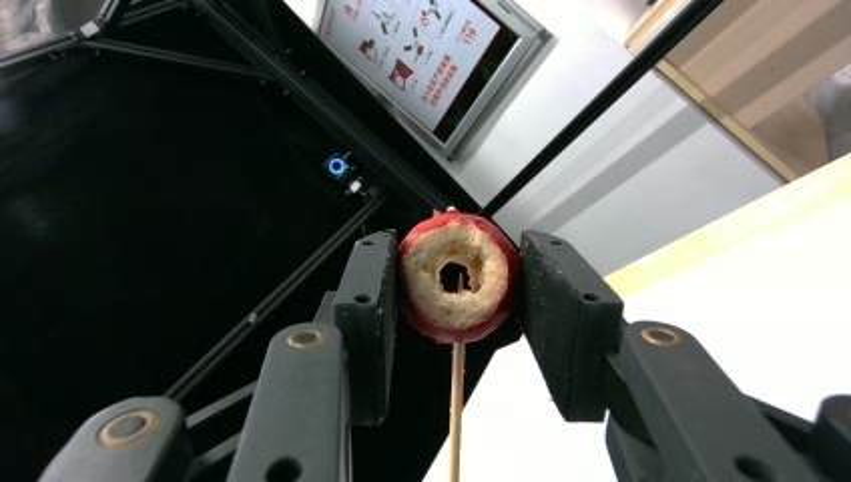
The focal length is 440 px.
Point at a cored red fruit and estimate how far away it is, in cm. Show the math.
Pixel: (456, 250)
Edge pixels: (459, 213), (459, 340)
Apparent size = 340 - 213 = 127 px
Real size ≈ 2.7 cm
Depth = focal length * real size / apparent size = 440 * 2.7 / 127 = 9.4 cm
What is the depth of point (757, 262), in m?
0.311
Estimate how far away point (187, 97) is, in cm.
150.6
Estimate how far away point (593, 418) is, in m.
0.076
